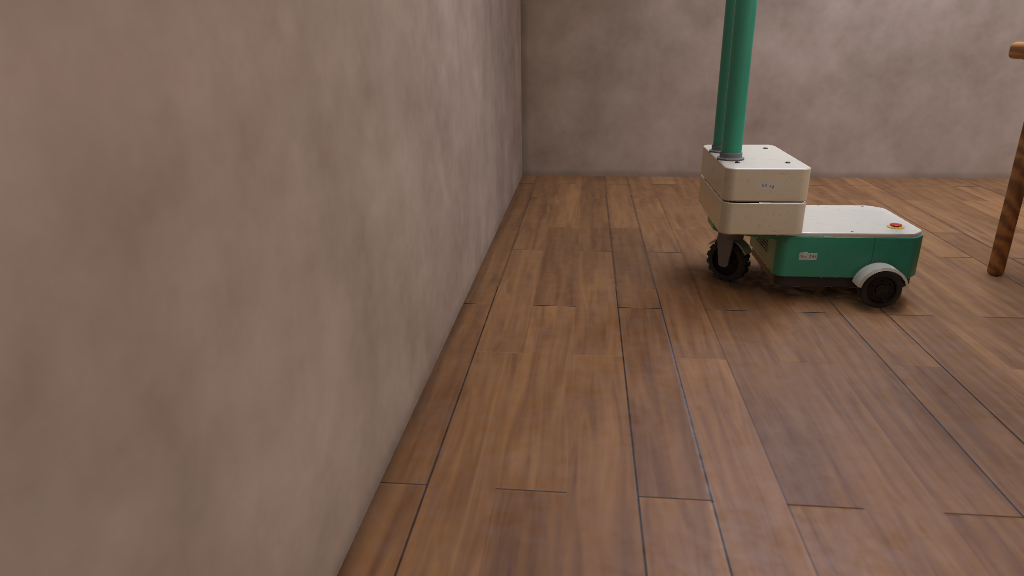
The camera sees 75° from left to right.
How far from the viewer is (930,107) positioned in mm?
3606

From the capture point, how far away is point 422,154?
1.532m

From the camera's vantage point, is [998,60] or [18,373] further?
[998,60]

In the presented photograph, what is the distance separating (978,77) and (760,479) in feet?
11.034

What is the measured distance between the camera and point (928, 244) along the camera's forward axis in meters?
2.593

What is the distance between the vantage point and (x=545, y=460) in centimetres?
131.9

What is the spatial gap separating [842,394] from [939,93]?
284.9 cm

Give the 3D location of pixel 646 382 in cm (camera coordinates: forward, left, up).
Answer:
(160.7, -32.2, -22.7)

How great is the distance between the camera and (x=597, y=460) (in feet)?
4.320

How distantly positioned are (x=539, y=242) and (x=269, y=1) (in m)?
1.962

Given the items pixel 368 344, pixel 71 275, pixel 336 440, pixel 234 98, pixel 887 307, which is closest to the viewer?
pixel 71 275

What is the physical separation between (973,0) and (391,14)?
3.480 meters

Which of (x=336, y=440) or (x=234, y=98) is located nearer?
(x=234, y=98)

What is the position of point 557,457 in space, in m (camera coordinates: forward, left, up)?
(1.328, -0.090, -0.336)

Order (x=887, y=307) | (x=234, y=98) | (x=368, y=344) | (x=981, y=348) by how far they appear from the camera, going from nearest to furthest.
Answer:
(x=234, y=98)
(x=368, y=344)
(x=981, y=348)
(x=887, y=307)

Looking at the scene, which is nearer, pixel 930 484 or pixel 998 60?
pixel 930 484

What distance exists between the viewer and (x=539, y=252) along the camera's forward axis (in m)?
2.575

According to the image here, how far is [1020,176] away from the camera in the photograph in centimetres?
211.3

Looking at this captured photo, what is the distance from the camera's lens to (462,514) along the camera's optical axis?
1175mm

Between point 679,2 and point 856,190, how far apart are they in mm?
1353

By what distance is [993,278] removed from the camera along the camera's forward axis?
223.2 centimetres

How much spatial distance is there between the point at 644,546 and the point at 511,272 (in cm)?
137.4

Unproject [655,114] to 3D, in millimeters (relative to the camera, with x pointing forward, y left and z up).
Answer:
(3770, -807, 976)
